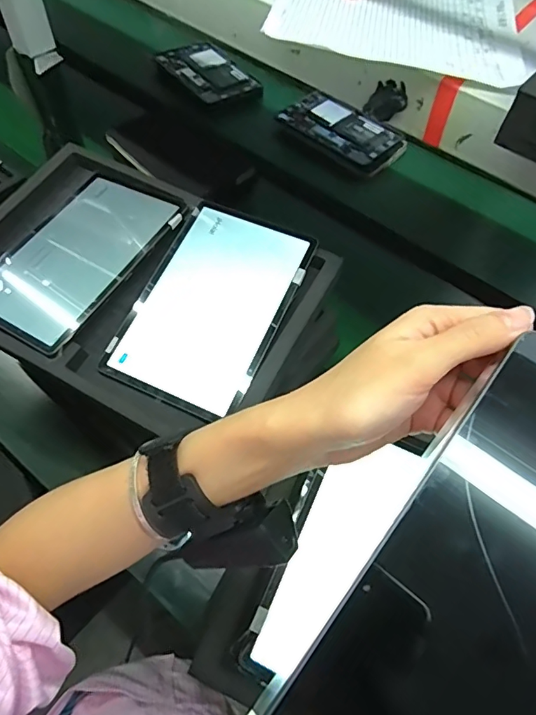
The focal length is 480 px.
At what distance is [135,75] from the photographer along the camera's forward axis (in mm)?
1516

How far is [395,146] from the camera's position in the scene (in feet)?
3.473

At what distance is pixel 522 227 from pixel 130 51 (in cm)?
125.4

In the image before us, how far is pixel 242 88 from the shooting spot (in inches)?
46.09

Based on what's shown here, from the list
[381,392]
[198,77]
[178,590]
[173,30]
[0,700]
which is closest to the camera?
[381,392]

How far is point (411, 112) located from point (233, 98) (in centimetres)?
89.0

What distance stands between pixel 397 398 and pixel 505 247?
106.3cm

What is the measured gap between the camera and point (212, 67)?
1210 mm

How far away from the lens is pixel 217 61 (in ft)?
4.042

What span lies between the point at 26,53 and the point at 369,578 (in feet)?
2.554

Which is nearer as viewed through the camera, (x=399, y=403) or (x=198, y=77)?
(x=399, y=403)

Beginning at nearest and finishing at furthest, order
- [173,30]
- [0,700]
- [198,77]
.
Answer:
[0,700] < [198,77] < [173,30]

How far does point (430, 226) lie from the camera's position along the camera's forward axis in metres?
1.164

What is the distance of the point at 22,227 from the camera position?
62.6 cm

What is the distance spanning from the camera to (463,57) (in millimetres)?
378

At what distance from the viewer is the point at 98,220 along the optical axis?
0.640 meters

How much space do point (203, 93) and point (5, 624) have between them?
1.166 m

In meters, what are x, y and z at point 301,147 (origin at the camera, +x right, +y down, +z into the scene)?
(0.083, -0.525, 1.176)

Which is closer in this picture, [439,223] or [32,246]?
[32,246]

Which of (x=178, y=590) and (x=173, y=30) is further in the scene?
(x=173, y=30)

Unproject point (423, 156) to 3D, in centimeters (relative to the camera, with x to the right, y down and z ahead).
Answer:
(36.7, -47.3, 110.4)

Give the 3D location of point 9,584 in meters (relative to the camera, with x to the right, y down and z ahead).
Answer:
(-0.133, 0.117, 0.250)

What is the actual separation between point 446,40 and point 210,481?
1.336 feet
